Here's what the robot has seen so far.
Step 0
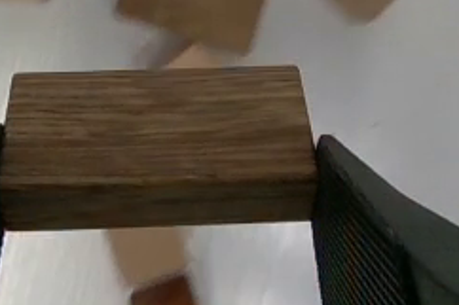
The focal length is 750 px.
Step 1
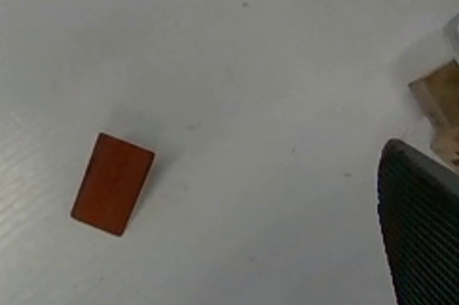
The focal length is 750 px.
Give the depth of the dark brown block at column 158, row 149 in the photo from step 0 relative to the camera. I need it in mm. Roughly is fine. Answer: approximately 141 mm
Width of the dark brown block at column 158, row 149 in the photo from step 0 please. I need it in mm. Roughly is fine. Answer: approximately 32 mm
